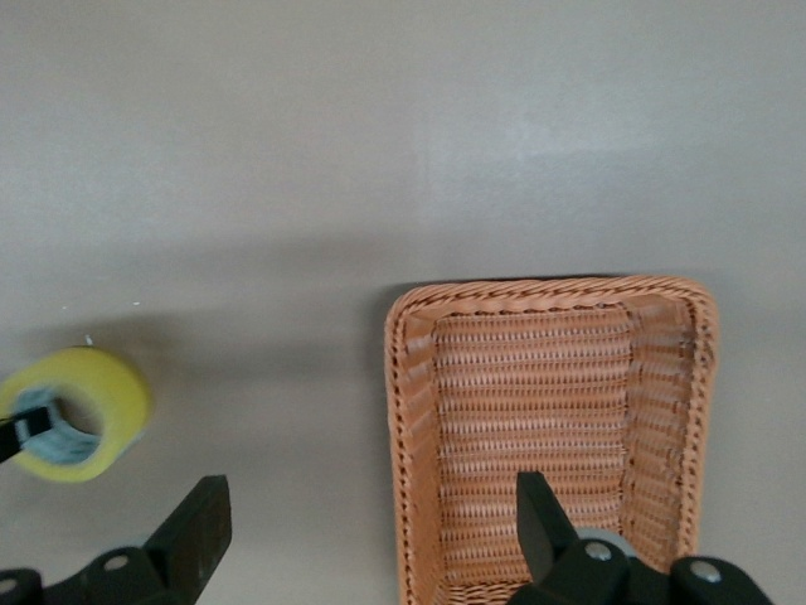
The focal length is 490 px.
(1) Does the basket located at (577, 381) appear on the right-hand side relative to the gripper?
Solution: yes
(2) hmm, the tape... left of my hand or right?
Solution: left
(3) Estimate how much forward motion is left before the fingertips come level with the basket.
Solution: 260 millimeters
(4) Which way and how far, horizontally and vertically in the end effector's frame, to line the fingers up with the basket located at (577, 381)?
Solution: right 164 millimeters and down 38 millimeters
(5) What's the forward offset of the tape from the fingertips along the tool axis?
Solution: 246 millimeters
